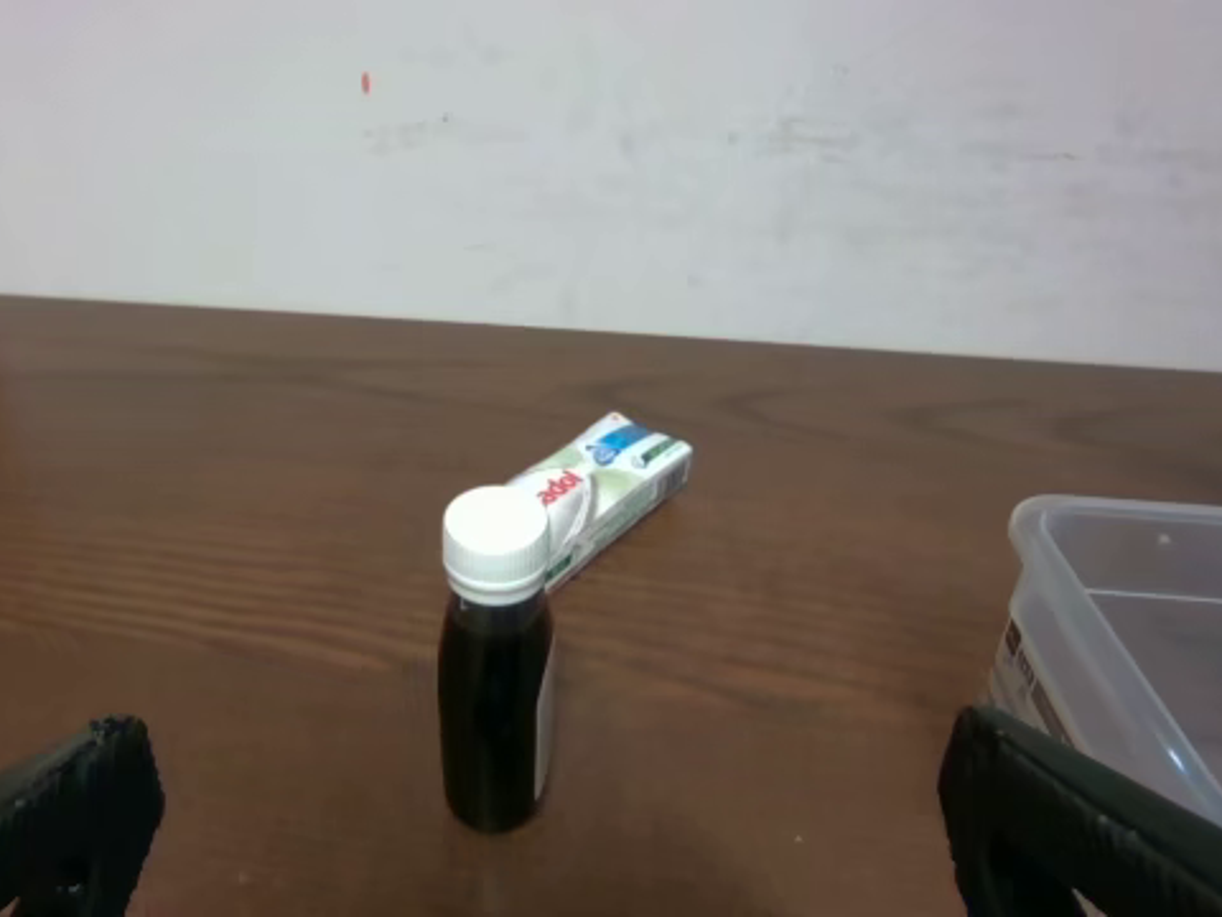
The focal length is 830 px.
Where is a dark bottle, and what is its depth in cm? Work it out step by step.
Location: (500, 622)
Edge pixels: (439, 659), (551, 659)
Size in pixels = 551 - 439 = 112 px
Real size ~ 3.4 cm
Distance = focal length * real size / size in pixels = 830 * 3.4 / 112 = 25.2 cm
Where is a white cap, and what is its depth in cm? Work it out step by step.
Location: (500, 538)
Edge pixels: (496, 487), (496, 604)
Size in pixels = 604 - 487 = 117 px
Real size ~ 3.3 cm
Distance = focal length * real size / size in pixels = 830 * 3.3 / 117 = 23.4 cm
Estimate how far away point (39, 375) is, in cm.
54.4
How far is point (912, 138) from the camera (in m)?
0.522
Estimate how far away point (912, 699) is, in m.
0.321
